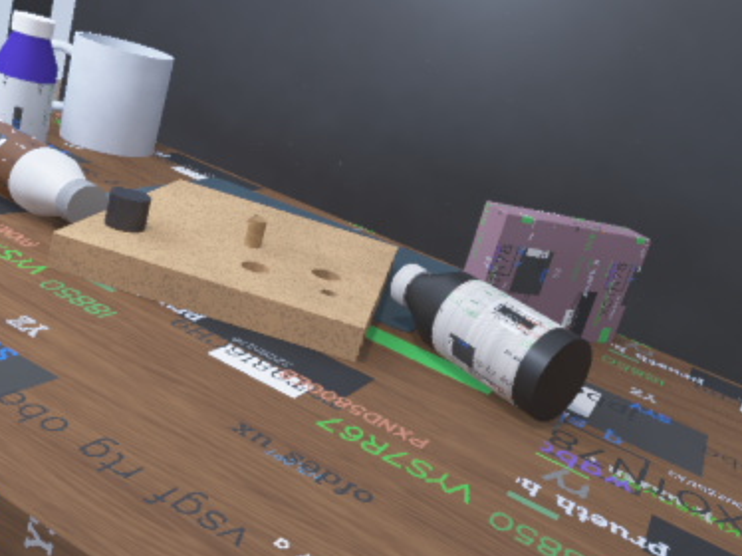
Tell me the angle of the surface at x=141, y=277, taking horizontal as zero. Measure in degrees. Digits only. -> 90
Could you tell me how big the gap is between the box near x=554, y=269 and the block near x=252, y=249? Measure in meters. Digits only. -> 0.054
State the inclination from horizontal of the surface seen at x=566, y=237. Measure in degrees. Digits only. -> 89
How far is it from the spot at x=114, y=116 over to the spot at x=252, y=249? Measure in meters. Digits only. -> 0.304
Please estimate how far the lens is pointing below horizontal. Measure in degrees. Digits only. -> 18
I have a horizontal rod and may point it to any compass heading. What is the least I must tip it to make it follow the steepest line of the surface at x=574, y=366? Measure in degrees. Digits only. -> 90
